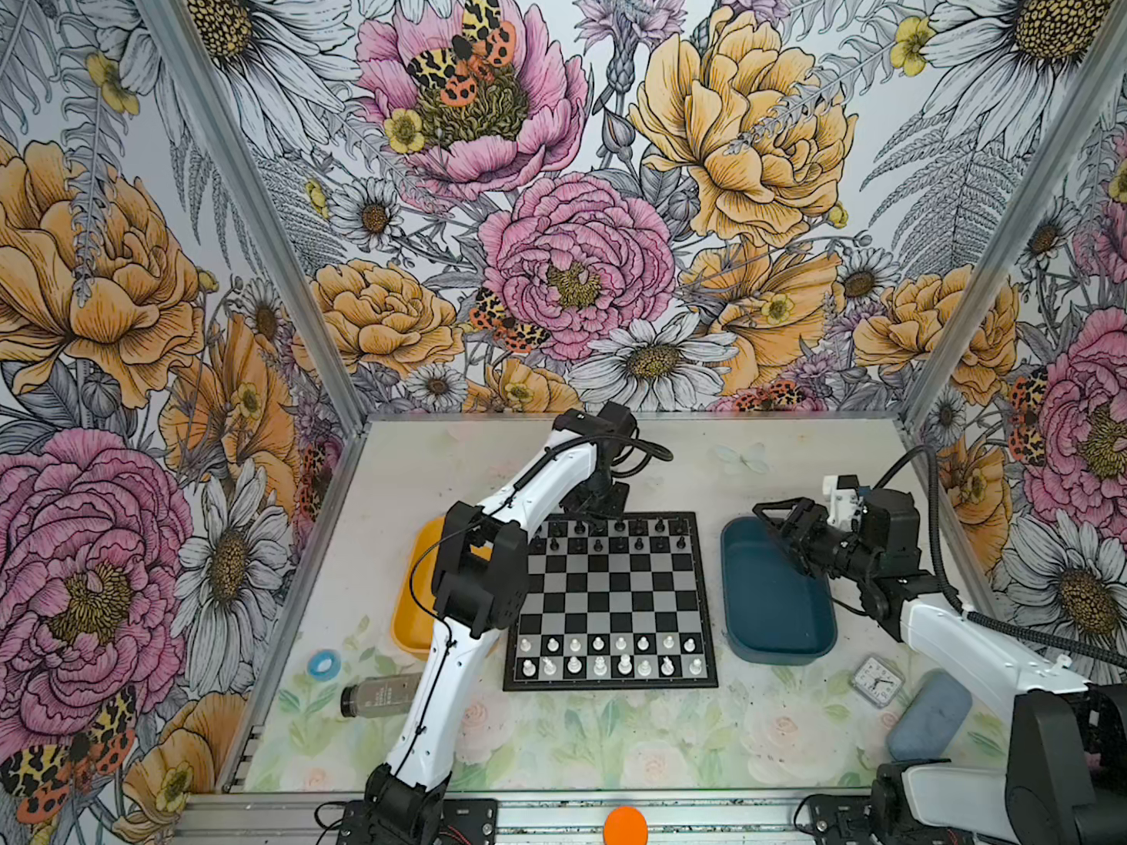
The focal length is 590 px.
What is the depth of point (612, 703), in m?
0.863
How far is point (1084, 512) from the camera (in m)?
0.835
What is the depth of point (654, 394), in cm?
124.0
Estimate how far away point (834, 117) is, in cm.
84.2
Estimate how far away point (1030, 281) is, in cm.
93.7
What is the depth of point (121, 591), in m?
0.675
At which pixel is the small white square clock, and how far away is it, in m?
(875, 679), 0.863 m
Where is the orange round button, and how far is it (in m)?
(625, 831), 0.670 m
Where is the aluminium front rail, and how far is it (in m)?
(249, 832), 0.769 m
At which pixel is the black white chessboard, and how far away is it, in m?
(607, 600), 0.947 m
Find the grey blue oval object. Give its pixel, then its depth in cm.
(929, 722), 81.2 cm
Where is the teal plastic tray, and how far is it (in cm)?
(779, 611), 93.0 cm
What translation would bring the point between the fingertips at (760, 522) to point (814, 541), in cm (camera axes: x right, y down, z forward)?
4.7, 1.8, -9.2
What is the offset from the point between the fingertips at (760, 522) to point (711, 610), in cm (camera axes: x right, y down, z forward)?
-6.0, 15.1, 7.9
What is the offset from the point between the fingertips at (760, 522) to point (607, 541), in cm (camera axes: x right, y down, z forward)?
-22.9, 4.6, 14.6
